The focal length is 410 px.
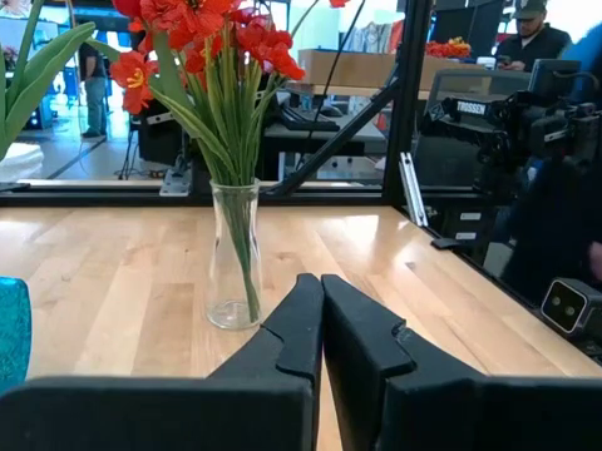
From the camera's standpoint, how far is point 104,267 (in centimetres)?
49.3

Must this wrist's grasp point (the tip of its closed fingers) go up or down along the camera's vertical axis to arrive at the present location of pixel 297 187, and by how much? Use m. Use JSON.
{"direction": "up", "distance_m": 0.094}

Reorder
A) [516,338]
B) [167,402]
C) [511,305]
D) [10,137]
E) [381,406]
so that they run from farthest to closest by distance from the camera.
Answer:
[511,305], [516,338], [10,137], [381,406], [167,402]

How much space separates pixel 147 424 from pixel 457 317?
457 millimetres

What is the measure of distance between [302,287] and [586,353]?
1.400 ft

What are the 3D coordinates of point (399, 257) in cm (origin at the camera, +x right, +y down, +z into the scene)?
(14.1, 4.6, 58.9)

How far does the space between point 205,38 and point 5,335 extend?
246 millimetres

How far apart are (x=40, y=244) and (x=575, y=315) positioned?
643 mm

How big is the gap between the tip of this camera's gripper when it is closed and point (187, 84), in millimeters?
243

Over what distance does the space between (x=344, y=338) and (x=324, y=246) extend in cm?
52.3

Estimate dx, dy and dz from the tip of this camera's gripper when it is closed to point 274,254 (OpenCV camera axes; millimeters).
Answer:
(-43, 20, 450)

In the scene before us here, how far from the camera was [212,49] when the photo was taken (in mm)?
282

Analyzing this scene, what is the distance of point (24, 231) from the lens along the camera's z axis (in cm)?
58.1

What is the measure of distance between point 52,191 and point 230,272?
0.53m

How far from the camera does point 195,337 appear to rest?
0.38 meters

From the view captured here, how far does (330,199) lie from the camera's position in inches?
31.68

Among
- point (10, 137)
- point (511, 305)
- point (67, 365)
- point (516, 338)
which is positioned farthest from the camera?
point (511, 305)

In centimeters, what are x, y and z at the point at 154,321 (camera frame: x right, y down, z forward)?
(-14.6, 9.6, 39.9)

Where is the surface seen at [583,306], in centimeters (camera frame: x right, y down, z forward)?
(27.3, 7.8, 39.9)

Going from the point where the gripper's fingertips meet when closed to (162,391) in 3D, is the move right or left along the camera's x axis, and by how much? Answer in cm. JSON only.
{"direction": "left", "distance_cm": 1.7}

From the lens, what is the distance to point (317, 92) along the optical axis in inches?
99.40

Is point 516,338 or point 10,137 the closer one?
point 10,137

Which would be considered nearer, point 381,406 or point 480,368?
point 381,406

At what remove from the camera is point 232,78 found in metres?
0.30

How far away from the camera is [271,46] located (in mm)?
295

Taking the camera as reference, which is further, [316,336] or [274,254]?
[274,254]

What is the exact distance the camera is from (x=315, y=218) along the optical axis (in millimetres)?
720
